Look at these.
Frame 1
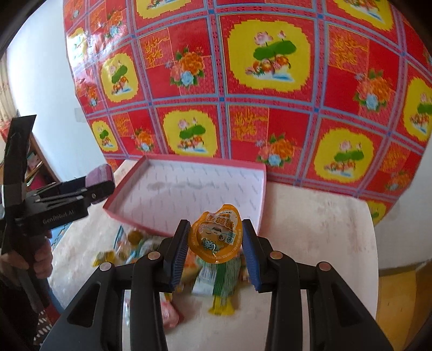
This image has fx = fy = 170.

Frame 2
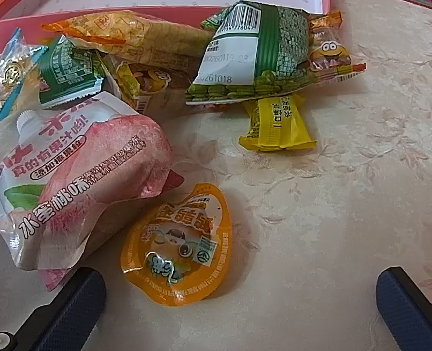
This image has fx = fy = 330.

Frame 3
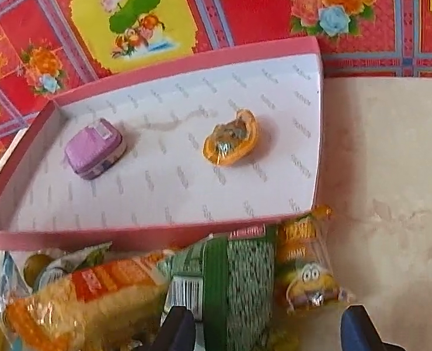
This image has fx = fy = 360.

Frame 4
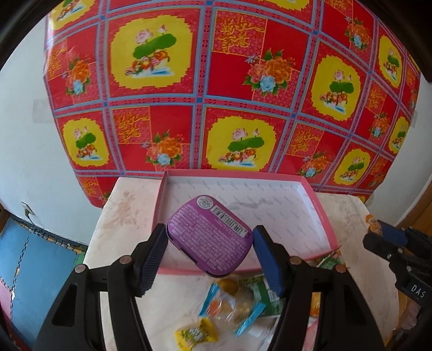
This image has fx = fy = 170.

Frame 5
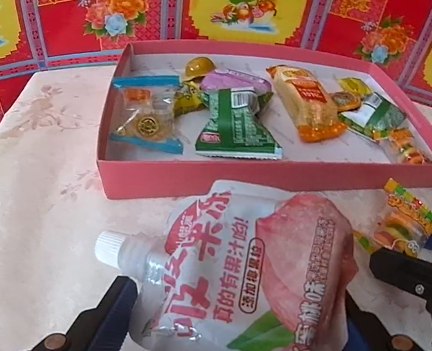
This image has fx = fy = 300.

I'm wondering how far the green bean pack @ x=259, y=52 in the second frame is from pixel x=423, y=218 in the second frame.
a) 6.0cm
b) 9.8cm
b) 9.8cm
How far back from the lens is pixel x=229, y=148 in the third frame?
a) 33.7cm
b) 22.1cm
b) 22.1cm
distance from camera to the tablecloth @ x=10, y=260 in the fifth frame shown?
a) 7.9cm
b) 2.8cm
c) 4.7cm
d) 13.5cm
d) 13.5cm
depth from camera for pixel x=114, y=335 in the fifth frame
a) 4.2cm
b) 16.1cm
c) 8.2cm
c) 8.2cm
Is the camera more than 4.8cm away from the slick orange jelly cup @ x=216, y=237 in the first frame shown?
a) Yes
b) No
a) Yes
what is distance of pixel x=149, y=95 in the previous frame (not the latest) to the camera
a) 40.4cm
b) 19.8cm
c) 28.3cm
b) 19.8cm
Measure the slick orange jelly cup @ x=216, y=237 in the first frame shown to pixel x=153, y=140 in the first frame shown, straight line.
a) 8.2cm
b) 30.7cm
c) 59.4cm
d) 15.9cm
b) 30.7cm
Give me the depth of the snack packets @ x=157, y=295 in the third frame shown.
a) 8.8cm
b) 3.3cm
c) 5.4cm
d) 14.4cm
d) 14.4cm
